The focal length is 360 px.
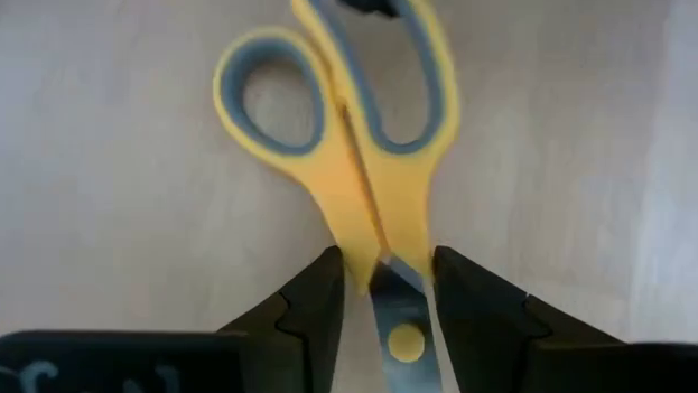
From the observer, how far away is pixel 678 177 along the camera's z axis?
133 mm

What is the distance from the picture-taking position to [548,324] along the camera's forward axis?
6.1cm

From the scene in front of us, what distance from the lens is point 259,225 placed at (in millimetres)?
119

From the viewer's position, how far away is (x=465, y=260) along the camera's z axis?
0.305ft

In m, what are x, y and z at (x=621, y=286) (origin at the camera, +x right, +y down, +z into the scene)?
(0.096, 0.032, 0.126)

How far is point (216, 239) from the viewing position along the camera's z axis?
11.7 cm

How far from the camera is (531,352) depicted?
0.055 metres

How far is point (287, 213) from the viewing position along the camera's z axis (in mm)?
120

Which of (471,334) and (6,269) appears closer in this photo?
(471,334)

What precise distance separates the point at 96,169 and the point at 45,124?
22mm

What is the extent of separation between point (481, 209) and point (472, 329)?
57mm

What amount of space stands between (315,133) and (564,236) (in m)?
0.094

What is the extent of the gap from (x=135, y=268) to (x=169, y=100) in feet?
0.184

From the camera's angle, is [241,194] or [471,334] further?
[241,194]

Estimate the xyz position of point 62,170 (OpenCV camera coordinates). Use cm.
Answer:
(-9.2, -0.8, 11.6)

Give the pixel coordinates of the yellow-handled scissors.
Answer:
(357, 142)

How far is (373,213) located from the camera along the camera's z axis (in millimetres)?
103
